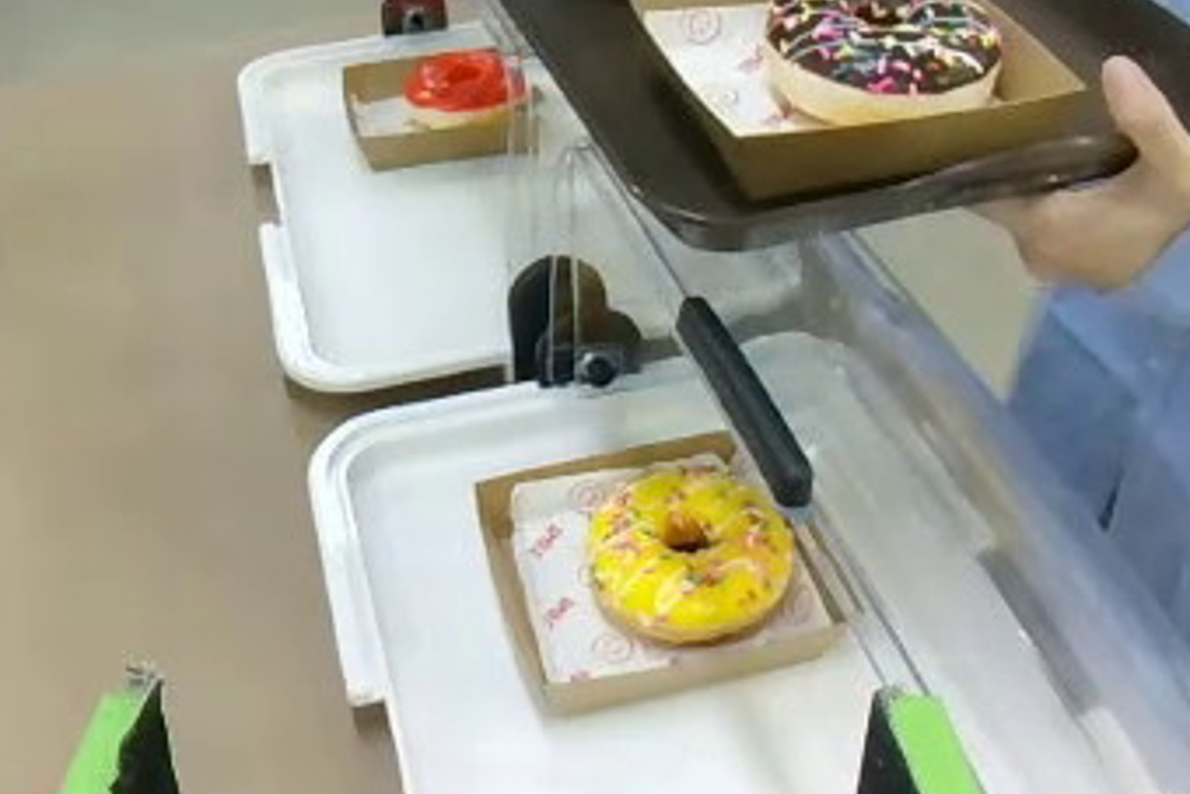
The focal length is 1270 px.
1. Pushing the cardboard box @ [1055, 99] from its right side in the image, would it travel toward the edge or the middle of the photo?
The middle
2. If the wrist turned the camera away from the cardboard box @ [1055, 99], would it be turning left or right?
Left
